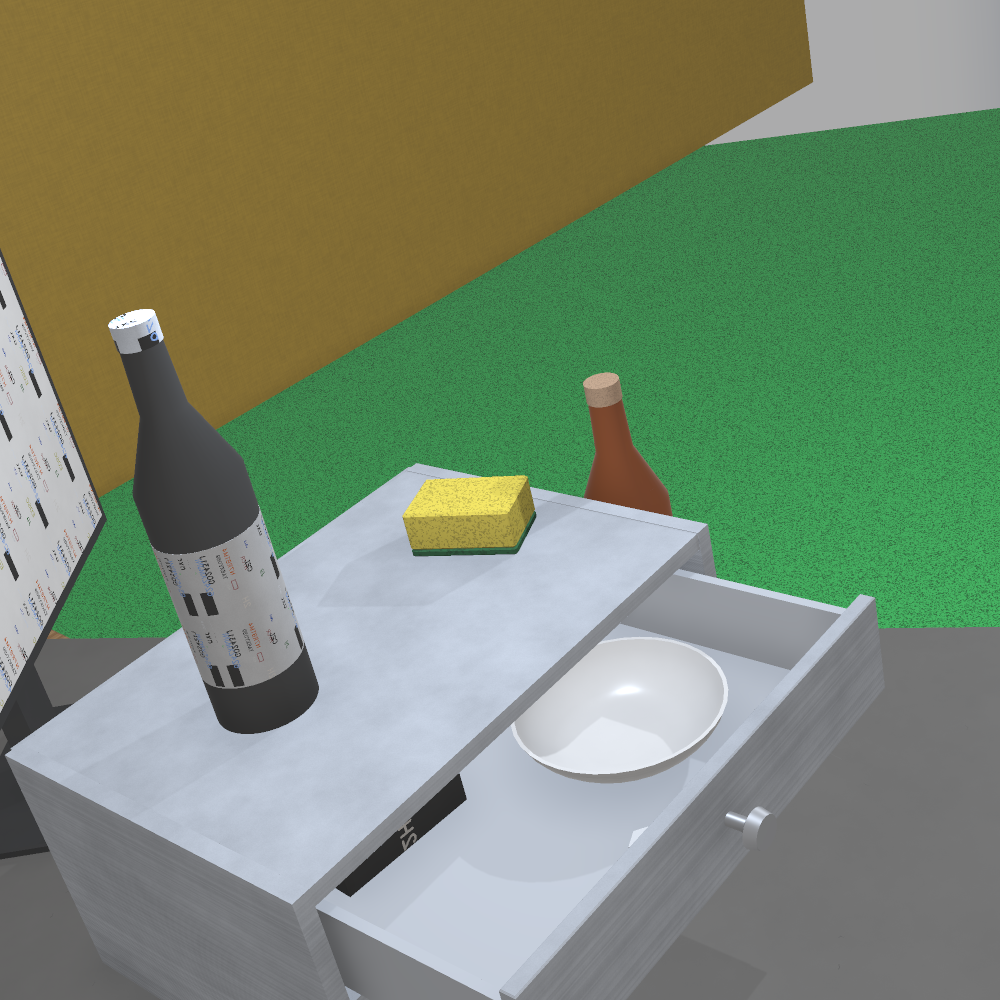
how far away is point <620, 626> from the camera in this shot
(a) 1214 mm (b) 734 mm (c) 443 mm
(a)
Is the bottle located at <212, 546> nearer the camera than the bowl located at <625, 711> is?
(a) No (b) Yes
(b)
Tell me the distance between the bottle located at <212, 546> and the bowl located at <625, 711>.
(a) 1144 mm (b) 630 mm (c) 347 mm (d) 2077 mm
(c)
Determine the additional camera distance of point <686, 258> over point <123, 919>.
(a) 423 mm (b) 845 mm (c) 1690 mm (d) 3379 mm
(d)
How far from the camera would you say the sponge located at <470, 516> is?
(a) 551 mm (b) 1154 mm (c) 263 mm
(b)
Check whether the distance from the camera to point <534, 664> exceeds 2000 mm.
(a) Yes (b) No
(b)
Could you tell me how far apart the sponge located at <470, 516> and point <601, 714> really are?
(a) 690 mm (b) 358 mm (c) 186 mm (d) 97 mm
(c)
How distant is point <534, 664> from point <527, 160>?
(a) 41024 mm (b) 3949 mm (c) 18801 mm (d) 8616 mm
(b)
